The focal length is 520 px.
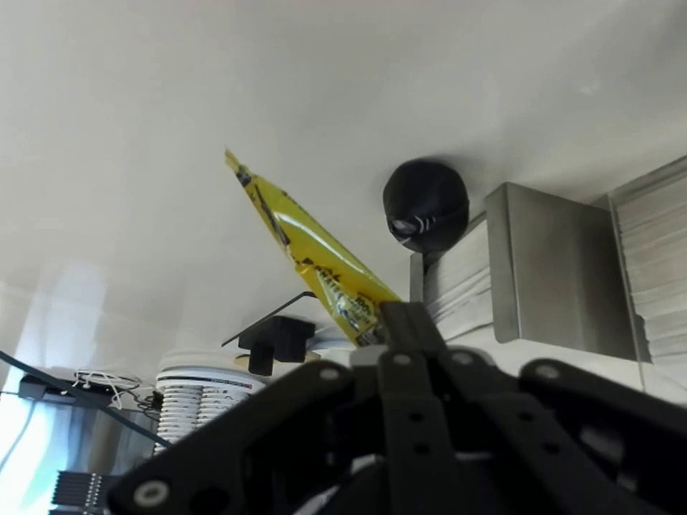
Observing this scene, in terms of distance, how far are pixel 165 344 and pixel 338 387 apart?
2.860 feet

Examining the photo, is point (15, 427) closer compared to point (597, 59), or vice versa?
point (597, 59)

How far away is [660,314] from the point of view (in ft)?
1.145

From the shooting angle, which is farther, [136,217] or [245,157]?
[136,217]

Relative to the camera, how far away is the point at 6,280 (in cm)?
63.8

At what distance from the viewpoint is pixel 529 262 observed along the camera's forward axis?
0.364 meters

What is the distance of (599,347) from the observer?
36.0cm

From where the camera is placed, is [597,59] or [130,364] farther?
[130,364]

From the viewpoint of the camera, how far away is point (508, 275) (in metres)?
0.359

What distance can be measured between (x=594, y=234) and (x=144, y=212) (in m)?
0.365

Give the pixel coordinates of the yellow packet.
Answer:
(310,239)

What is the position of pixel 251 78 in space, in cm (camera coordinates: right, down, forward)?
(-5.3, -10.2, 29.7)

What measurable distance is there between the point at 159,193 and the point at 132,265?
180 mm

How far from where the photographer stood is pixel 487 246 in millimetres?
402

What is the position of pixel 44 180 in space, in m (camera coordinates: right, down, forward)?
(-0.242, -0.062, 0.412)

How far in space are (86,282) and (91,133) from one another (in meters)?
0.339

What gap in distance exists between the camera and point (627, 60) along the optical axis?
0.276m

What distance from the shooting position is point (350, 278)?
0.183 meters
